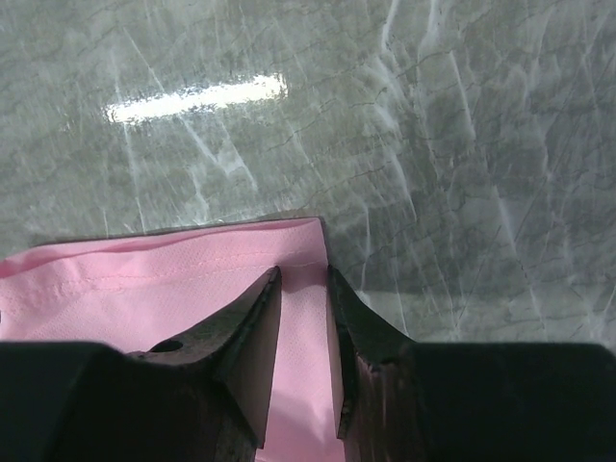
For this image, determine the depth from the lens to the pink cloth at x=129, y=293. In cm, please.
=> 18 cm from the camera.
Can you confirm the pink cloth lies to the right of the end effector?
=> No
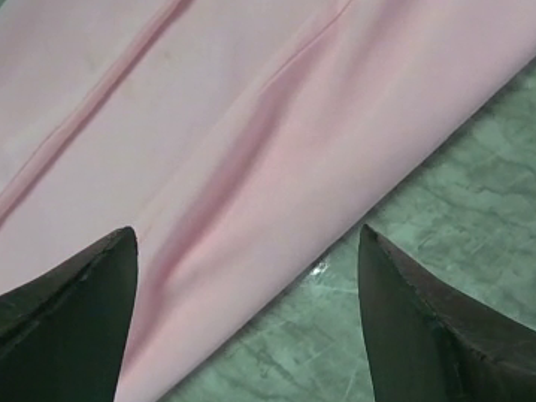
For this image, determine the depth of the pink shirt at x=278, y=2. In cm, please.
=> 29 cm from the camera.
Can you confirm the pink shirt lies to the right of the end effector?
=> Yes
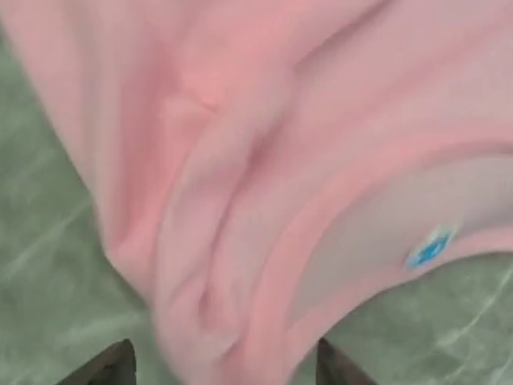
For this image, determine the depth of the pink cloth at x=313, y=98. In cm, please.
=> 25 cm from the camera.
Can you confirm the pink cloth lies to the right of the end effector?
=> Yes
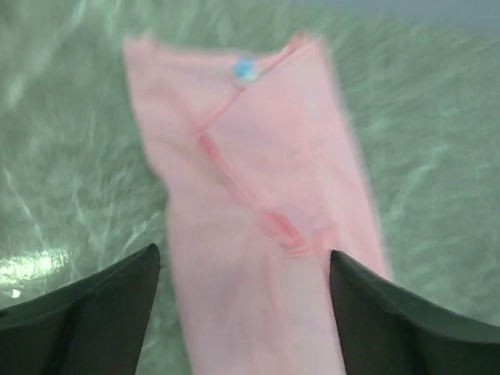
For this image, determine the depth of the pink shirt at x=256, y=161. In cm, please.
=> 36 cm from the camera.
